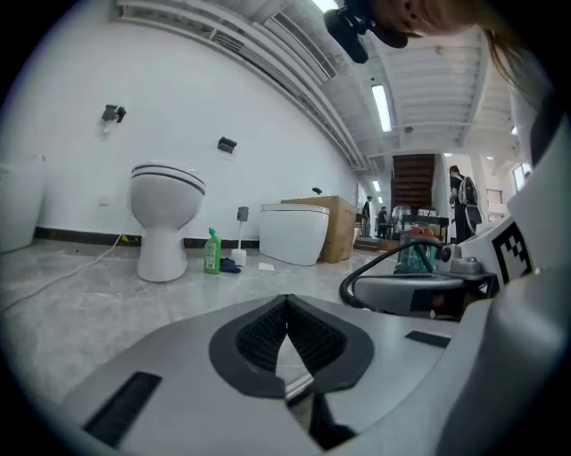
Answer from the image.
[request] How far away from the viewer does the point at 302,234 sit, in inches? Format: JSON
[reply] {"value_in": 40}
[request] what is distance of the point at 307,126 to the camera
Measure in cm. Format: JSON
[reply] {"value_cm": 220}
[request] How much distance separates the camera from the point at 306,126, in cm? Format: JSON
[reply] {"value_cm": 217}
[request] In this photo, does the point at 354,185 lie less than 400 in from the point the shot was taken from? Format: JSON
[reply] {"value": true}
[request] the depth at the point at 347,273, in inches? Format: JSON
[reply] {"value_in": 36}
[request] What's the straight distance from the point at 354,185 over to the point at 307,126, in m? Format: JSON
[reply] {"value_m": 3.09}
